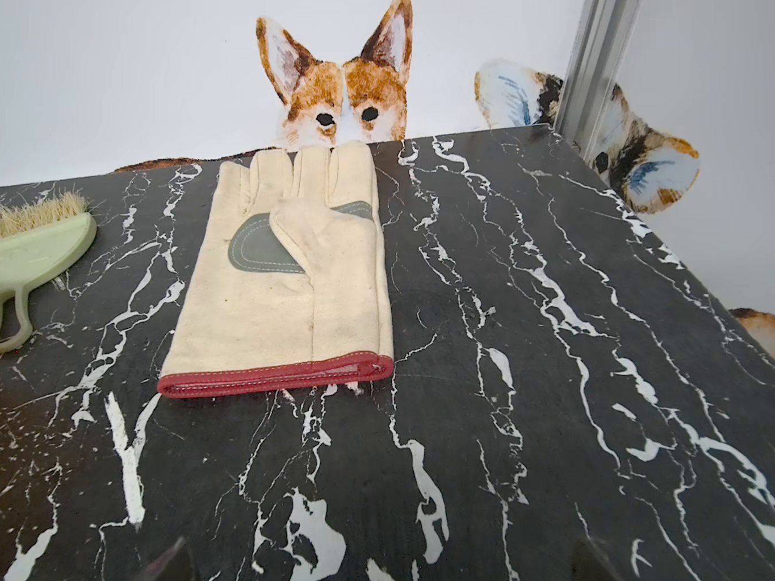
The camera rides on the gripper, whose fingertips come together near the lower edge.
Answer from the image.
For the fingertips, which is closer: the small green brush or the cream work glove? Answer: My pick is the cream work glove.
